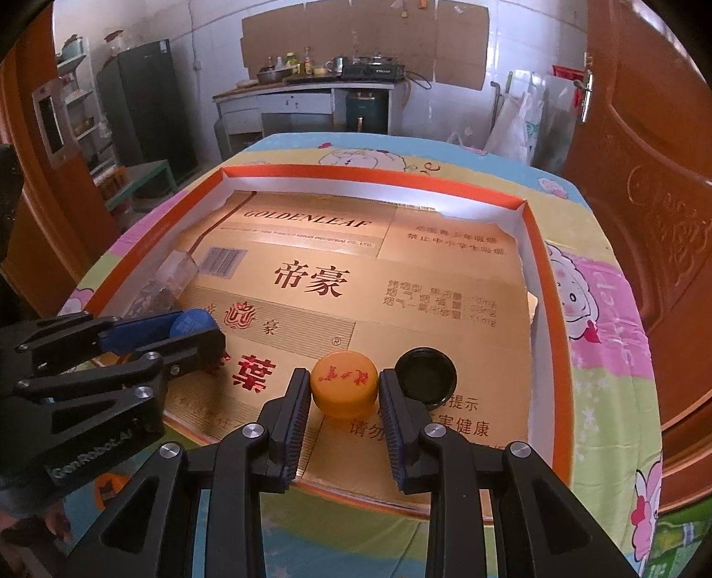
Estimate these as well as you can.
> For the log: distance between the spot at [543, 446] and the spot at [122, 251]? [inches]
14.7
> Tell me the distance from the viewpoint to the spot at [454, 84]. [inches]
55.7
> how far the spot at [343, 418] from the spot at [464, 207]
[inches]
7.5
